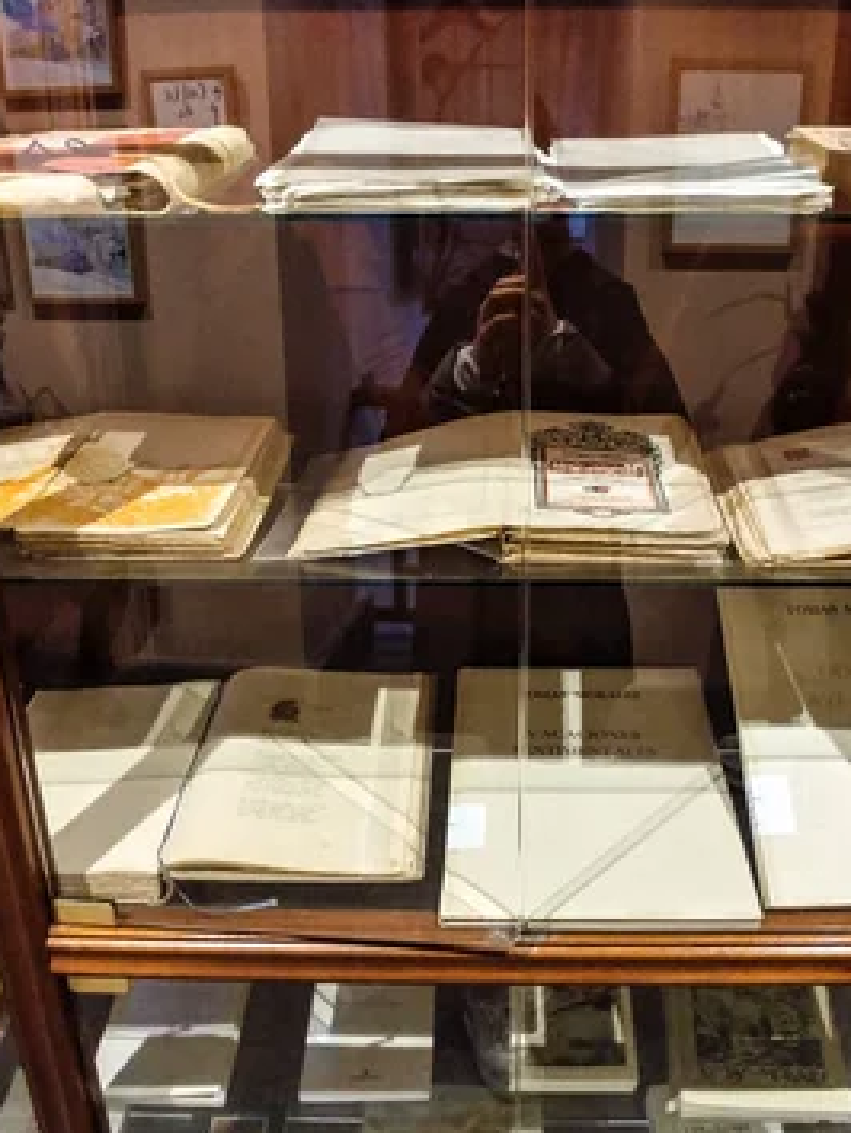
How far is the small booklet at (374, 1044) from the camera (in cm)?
117.0
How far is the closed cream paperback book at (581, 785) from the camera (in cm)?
101.0
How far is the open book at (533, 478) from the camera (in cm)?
95.8
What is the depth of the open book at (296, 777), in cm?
102.0
